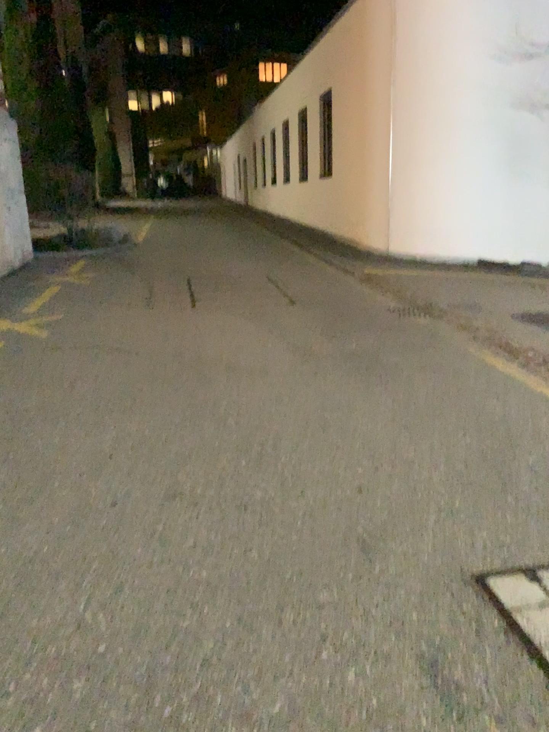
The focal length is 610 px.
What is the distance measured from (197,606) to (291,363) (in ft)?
9.27

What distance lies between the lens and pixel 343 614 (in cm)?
198

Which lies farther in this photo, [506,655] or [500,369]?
[500,369]

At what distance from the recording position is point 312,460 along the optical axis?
121 inches

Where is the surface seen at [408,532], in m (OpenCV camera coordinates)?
(0.54, 0.69, 2.44)

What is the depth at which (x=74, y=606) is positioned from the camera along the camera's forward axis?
2039 millimetres

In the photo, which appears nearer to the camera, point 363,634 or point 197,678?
point 197,678

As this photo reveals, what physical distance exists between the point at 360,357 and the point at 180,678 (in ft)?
11.1

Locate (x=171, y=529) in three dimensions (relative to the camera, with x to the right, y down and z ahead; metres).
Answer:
(-0.41, 0.69, 2.47)

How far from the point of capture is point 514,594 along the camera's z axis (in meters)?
2.04

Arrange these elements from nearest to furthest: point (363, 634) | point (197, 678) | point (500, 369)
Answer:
point (197, 678) < point (363, 634) < point (500, 369)

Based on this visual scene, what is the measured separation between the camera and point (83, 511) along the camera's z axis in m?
2.61

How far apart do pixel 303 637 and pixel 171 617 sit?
0.43m

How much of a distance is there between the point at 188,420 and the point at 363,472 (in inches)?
45.0

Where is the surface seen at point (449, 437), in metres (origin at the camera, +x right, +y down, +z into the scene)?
(0.96, 0.43, 3.33)

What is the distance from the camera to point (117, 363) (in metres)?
4.73

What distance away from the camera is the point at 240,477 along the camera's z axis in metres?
2.89

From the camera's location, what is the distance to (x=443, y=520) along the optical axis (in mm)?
2516

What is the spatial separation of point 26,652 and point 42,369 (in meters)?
3.03

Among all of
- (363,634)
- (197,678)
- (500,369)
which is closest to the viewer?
(197,678)

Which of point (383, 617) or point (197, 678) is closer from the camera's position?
point (197, 678)

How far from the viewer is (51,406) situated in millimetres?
3832

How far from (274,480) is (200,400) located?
1194 millimetres
